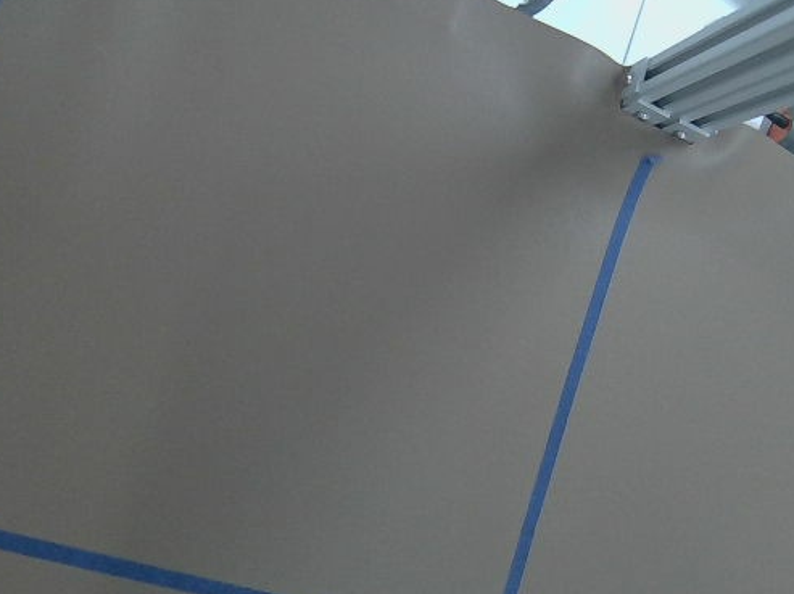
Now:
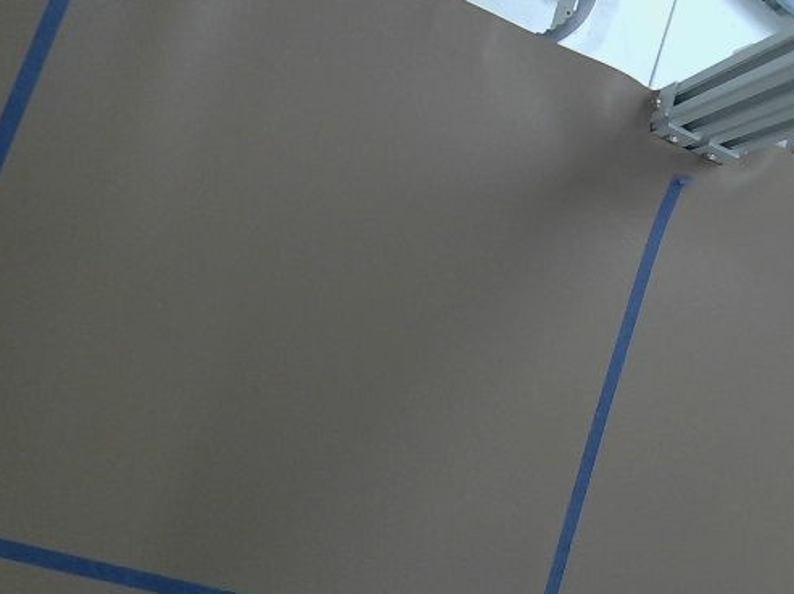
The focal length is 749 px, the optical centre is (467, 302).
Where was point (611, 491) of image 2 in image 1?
[577, 474]
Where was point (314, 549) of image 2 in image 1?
[271, 531]
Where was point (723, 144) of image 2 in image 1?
[694, 121]
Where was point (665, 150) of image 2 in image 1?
[635, 128]
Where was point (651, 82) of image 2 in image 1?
[624, 58]
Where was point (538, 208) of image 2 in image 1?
[506, 184]
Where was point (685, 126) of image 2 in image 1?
[655, 102]
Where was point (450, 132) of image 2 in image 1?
[415, 104]
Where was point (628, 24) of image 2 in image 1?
[602, 2]
